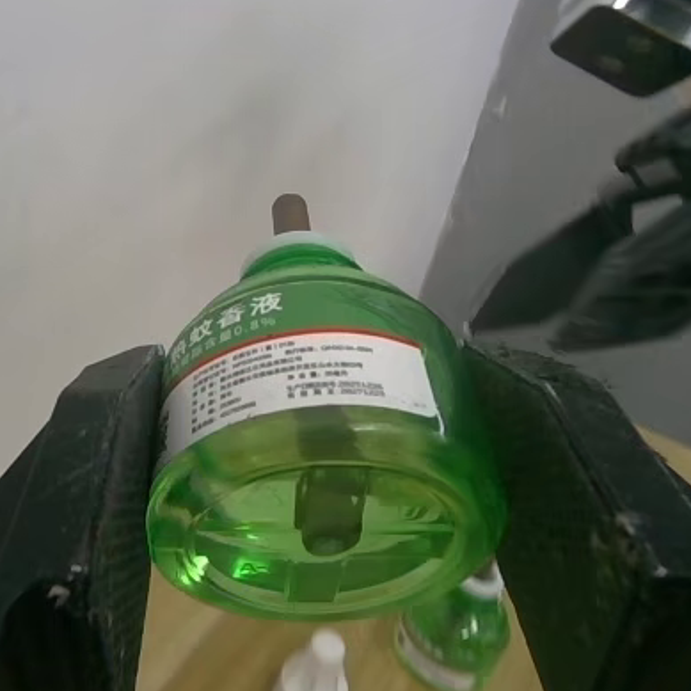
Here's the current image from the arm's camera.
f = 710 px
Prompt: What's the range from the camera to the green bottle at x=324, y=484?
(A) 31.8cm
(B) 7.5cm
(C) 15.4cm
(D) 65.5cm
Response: B

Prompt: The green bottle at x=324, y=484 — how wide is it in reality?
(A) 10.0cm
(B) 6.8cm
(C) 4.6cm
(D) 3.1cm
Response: C

